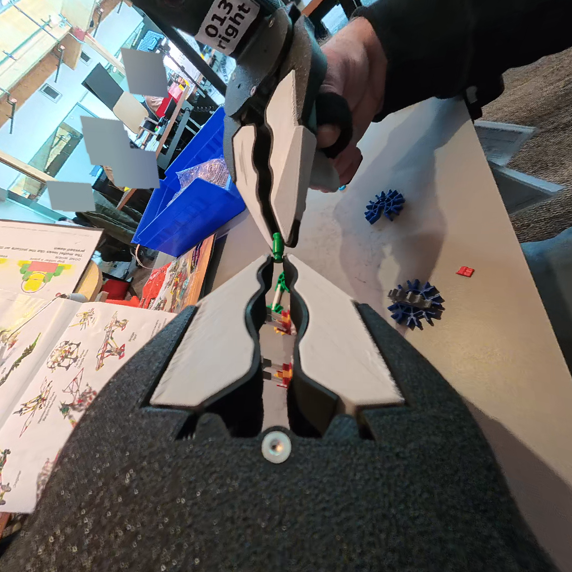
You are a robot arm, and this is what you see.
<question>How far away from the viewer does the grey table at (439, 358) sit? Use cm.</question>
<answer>Depth: 17.7 cm.</answer>
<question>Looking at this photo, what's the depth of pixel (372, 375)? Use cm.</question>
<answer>Looks like 7.0 cm.</answer>
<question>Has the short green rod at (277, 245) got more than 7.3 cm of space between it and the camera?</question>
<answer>Yes</answer>
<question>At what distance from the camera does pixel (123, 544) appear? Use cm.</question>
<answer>Maybe 4.0 cm.</answer>
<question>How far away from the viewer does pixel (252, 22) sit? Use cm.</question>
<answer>It's 17.2 cm away.</answer>
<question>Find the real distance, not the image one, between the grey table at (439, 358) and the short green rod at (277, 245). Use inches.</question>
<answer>It's about 5.3 in.</answer>
